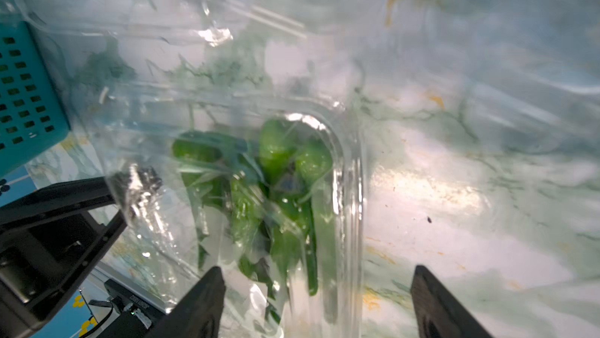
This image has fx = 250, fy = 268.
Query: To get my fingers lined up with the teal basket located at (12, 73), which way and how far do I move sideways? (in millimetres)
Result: 282 millimeters left
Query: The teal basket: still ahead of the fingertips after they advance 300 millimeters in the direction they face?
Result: no
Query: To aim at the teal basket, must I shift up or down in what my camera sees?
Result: up
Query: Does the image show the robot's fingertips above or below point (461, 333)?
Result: above
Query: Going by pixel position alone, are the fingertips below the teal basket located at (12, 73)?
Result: yes
